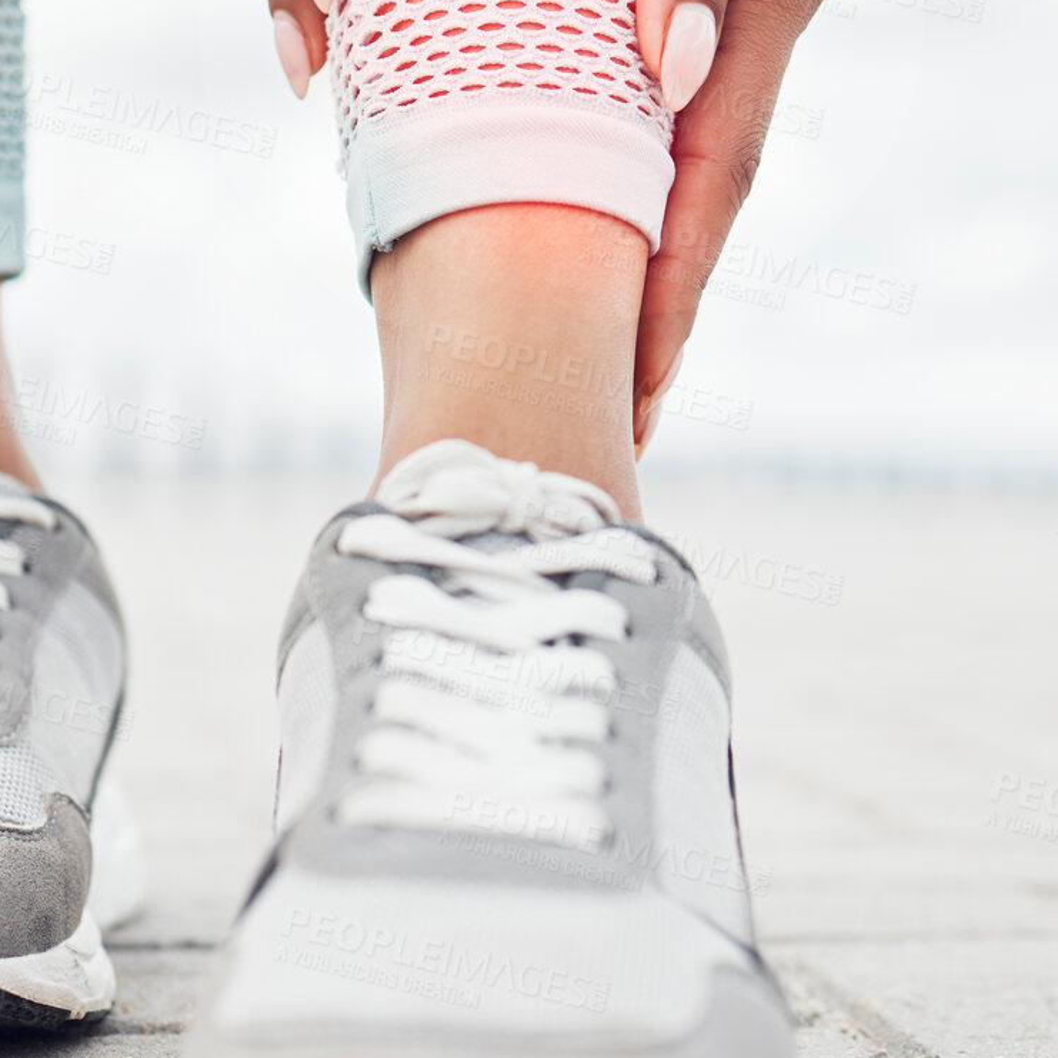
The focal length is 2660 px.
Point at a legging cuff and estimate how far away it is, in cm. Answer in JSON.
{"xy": [500, 166], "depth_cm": 59.7}
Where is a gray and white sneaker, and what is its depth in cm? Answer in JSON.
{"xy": [496, 933], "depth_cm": 49.9}
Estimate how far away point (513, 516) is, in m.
0.577
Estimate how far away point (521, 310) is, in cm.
59.4
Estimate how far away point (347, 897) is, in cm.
50.9
